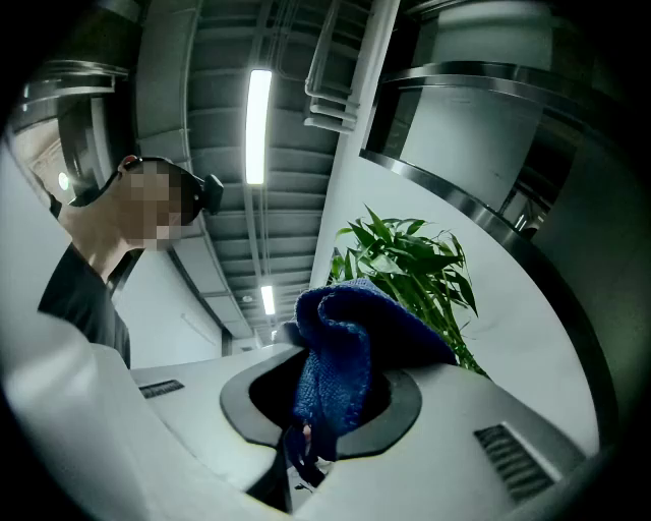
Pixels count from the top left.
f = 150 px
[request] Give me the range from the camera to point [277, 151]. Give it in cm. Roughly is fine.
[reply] 169 centimetres or so.
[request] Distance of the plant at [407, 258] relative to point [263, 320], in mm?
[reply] I'd say 5107 millimetres.
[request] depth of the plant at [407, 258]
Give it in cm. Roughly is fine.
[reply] It's 49 centimetres away.
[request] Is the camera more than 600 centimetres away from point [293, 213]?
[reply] no
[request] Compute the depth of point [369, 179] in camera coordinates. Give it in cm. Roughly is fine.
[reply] Somewhere near 132 centimetres.
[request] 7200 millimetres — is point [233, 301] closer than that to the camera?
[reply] yes
